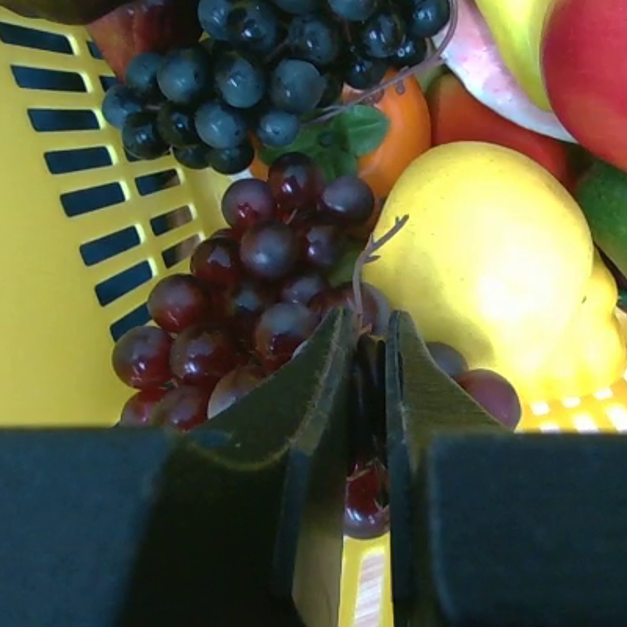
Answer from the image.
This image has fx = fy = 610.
how far the yellow basket at (11, 317) from gripper fingers
(in centimeters) Leave out the unit.
10.6
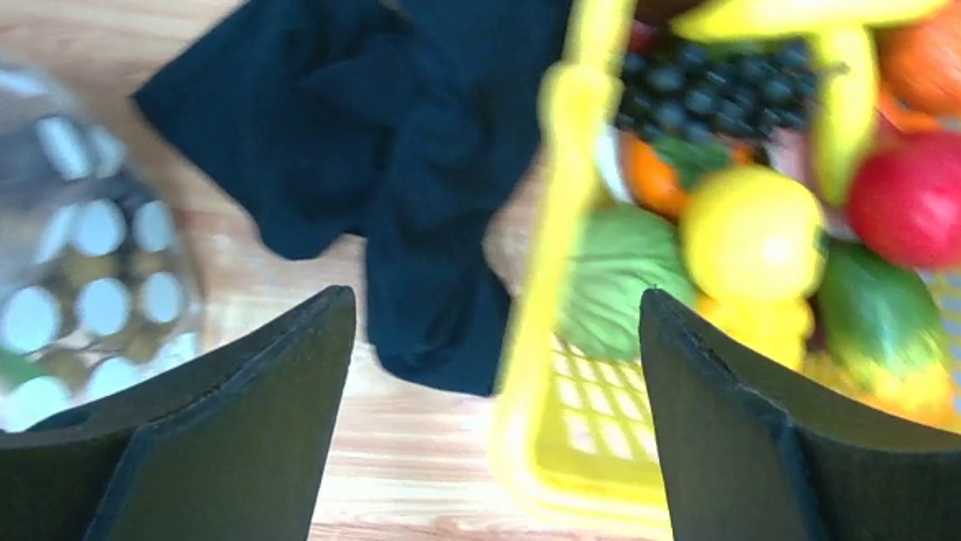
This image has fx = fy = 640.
how far the banana at (782, 0) from gripper fingers
(in centimeters) Leave out the unit.
29.1
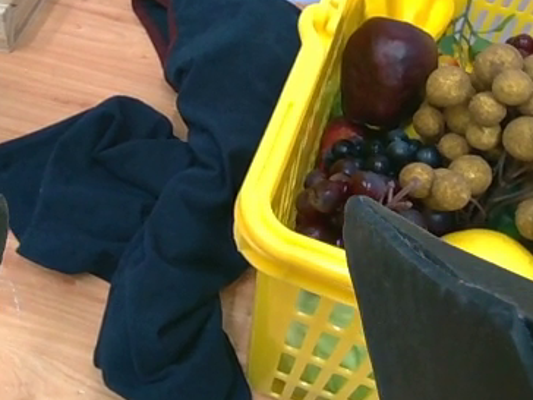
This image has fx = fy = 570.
how far the lemon at (489, 245) from gripper fingers
(in centimeters) Leave out the unit.
26.6
